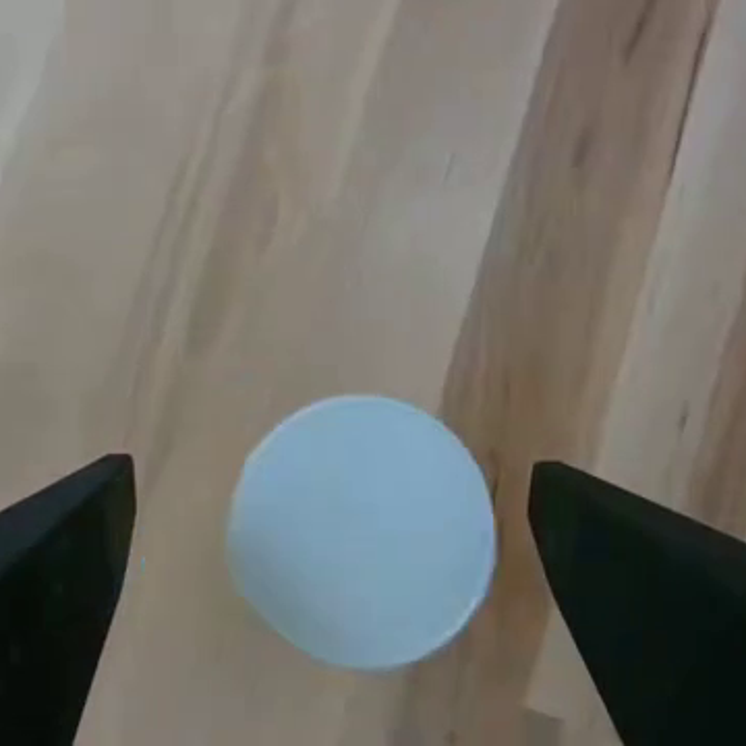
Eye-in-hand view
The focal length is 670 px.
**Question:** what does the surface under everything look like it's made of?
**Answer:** wood

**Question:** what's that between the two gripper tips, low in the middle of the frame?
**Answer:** It's a plain round, pale bluish-white thing that looks like a lid or disc.

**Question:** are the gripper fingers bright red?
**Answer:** no, they're black

